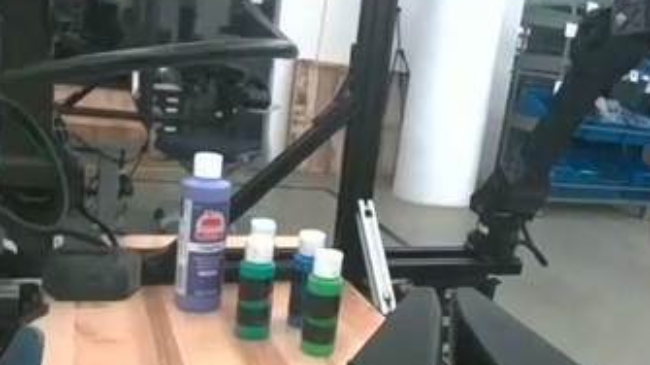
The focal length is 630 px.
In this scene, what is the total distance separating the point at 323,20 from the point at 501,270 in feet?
10.777

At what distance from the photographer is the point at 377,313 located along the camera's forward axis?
73.4 cm

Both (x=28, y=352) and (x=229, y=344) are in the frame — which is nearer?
(x=28, y=352)

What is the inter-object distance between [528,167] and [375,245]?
24.2cm

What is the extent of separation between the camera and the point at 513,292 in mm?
3055

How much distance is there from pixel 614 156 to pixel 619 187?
0.257 m

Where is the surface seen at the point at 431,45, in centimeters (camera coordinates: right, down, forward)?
(67.0, -84.7, 388.5)

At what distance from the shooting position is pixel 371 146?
31.38 inches

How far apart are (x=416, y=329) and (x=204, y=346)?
562 mm

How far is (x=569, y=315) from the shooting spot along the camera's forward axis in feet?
9.282

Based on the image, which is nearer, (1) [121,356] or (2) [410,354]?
(2) [410,354]

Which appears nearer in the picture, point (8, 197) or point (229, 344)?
point (229, 344)

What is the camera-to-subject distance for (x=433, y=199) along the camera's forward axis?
4.000 m

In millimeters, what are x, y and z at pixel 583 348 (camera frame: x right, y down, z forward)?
(1073, 690, 2483)

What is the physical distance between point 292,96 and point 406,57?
0.764m

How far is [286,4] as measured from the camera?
3.922m

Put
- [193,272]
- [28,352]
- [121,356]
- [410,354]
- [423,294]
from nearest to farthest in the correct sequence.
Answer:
[410,354] < [423,294] < [28,352] < [121,356] < [193,272]

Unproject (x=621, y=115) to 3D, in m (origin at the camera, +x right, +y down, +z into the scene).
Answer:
(2.350, -0.533, 4.752)

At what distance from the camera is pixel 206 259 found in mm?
678

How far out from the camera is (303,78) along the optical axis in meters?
4.024

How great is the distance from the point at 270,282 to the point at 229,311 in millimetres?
88

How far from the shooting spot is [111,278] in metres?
0.306

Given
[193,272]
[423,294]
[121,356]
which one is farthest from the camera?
[193,272]
